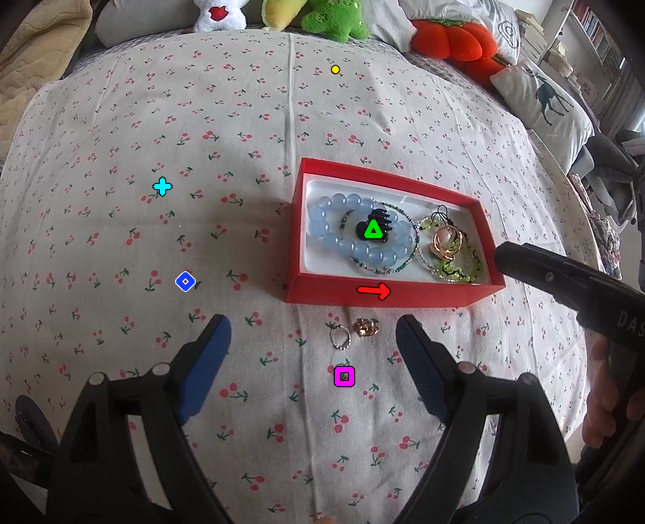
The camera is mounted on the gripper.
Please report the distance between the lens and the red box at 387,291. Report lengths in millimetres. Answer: 154 millimetres
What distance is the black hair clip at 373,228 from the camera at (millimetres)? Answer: 166 millimetres
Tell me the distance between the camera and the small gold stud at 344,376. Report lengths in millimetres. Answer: 164 millimetres
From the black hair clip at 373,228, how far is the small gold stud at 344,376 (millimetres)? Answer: 108 millimetres
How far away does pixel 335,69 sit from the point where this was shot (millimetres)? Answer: 293 millimetres
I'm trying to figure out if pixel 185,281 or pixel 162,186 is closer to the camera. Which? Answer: pixel 185,281
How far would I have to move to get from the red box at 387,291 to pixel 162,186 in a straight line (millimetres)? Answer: 206 millimetres
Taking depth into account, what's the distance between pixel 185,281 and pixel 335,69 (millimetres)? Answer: 347 millimetres
